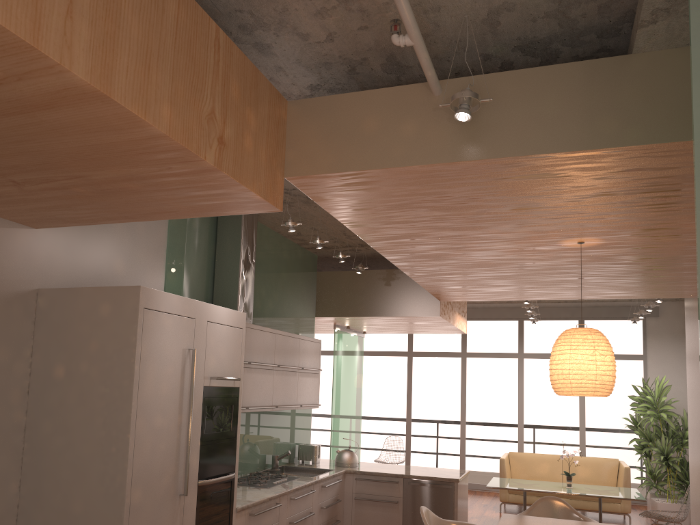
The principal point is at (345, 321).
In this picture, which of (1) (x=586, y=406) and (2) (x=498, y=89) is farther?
(1) (x=586, y=406)

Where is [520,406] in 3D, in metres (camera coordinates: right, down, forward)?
(3.12, 1.52, 10.77)

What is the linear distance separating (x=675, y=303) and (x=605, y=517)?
3.84 meters

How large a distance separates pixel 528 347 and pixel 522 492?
2.93 m

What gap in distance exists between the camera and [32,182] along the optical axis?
2.68 m

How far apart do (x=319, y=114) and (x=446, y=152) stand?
0.68 metres

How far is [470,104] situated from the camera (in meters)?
2.56

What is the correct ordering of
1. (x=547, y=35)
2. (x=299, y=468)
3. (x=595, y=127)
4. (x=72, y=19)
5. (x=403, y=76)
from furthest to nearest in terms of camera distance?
1. (x=299, y=468)
2. (x=403, y=76)
3. (x=547, y=35)
4. (x=595, y=127)
5. (x=72, y=19)

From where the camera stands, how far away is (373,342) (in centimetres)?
1182

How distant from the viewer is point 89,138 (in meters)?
2.16

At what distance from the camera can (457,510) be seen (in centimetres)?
598

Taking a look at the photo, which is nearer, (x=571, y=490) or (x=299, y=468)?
(x=299, y=468)

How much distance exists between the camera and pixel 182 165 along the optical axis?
239 centimetres

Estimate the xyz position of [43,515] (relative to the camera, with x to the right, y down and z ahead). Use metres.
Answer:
(-1.66, 1.07, 3.32)

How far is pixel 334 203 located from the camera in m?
3.40

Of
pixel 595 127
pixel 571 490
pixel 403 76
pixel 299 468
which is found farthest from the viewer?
pixel 571 490

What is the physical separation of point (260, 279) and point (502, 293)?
250 centimetres

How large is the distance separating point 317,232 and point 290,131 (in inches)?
134

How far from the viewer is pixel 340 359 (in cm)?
847

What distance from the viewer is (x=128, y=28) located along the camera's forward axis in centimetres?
192

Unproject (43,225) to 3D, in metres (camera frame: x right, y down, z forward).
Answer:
(-1.72, -0.54, 3.43)

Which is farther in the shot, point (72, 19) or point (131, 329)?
point (131, 329)

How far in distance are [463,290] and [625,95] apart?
3.74m
